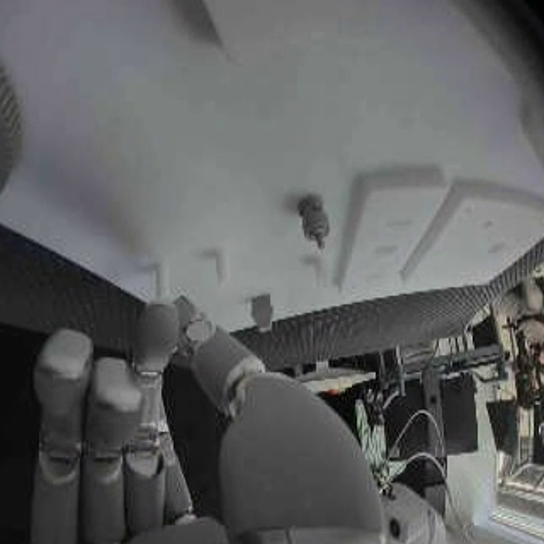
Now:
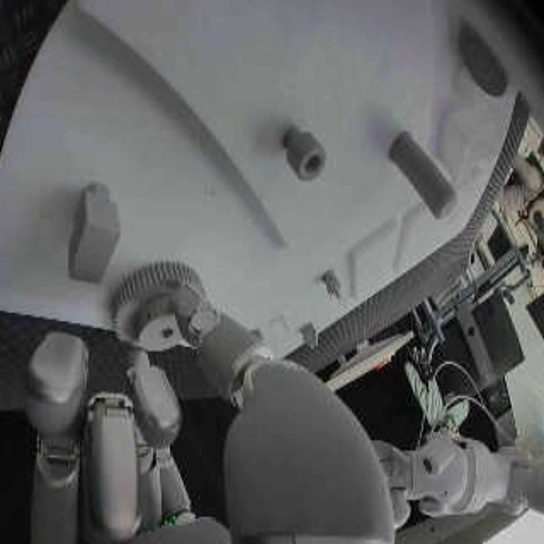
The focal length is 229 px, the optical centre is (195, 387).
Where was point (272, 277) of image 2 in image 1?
[193, 139]
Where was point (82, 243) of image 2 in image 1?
moved
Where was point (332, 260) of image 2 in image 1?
[323, 177]
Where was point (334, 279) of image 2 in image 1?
[319, 214]
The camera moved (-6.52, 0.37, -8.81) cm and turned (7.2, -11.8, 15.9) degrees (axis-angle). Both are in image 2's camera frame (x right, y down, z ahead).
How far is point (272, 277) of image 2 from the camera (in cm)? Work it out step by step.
Match in image 1: (193, 139)
Lens distortion: too large to triangulate
Estimated depth ≈ 16.4 cm
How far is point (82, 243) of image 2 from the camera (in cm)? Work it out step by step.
Match in image 1: it moved, so can't triangulate
Estimated depth ≈ 6.2 cm
